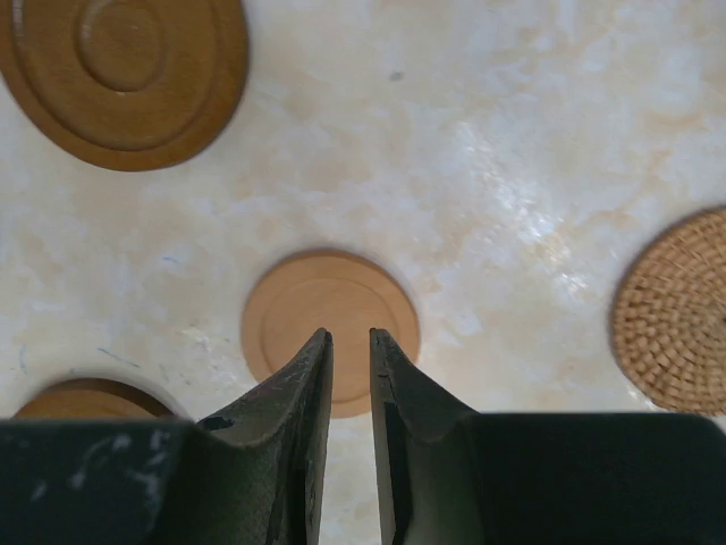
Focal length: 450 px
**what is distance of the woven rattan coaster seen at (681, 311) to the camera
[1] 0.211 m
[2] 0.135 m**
[1]

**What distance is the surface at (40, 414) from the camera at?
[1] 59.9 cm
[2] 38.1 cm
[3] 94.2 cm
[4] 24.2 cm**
[4]

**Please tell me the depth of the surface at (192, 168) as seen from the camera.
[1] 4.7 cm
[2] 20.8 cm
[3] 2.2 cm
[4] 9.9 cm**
[2]

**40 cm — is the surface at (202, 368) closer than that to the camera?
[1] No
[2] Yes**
[2]

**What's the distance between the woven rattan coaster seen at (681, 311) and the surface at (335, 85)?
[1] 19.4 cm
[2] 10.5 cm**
[1]

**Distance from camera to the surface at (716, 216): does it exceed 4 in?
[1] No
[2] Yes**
[2]

